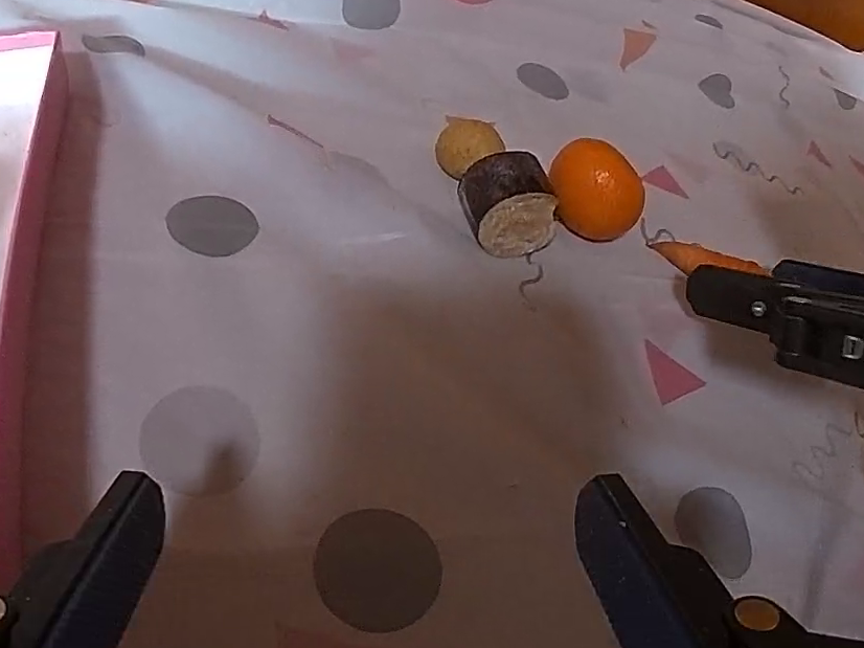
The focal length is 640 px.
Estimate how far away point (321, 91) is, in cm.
26.7
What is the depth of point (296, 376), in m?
0.172
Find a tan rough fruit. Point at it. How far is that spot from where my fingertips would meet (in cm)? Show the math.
Where the fingertips would meet: pixel (365, 471), depth: about 13.1 cm
Tan rough fruit: pixel (463, 142), depth: about 23.7 cm
Ahead = object depth - fingertip depth = 23.7 - 13.1 = 10.6 cm
Right of the fingertips: about 3.7 cm
Down from the fingertips: about -9.6 cm
Distance = sqrt(ahead^2 + right^2 + down^2) = sqrt(10.6^2 + 3.7^2 + (-9.6)^2) = 14.8 cm
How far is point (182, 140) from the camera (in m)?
0.226
